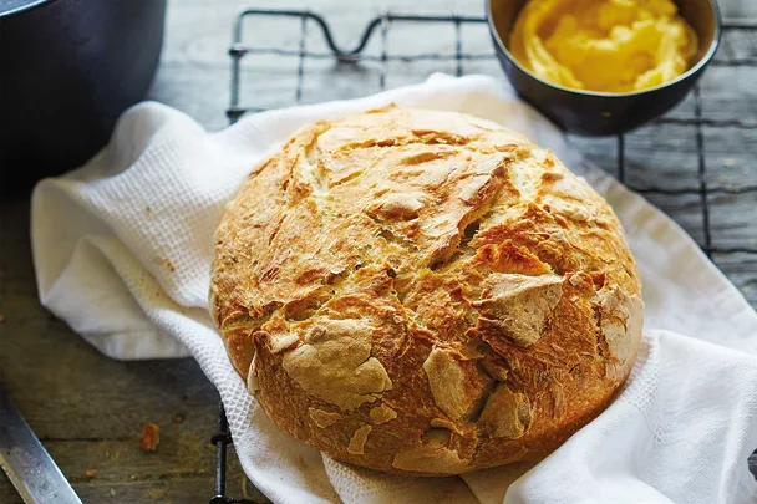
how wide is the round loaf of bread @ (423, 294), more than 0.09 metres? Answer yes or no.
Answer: yes
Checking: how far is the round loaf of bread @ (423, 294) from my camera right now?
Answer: 0.696 metres
